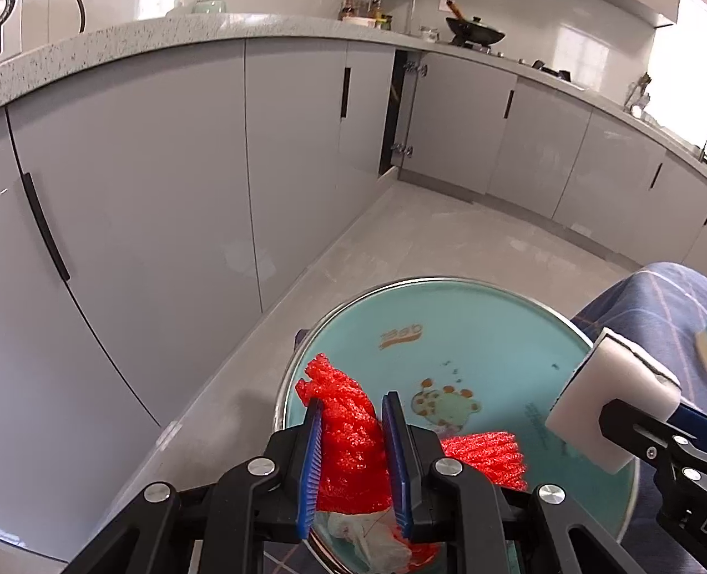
- What's the camera depth reading for the sponge @ column 594, row 386?
- 12.3cm
- How far does the camera sit from the spot at pixel column 87, row 280?
- 35.9cm
- Between the teal plate @ column 463, row 315 and the spot at pixel column 322, row 97, what's closest to the camera?
- The teal plate @ column 463, row 315
- How far back from the spot at pixel column 587, row 281 is the spot at pixel column 382, row 162 along the optical axis?
- 32.7cm
- Is the spot at pixel column 437, row 101 in front of the spot at pixel column 420, row 367, as seen from the camera? Reply YES or NO.
- NO
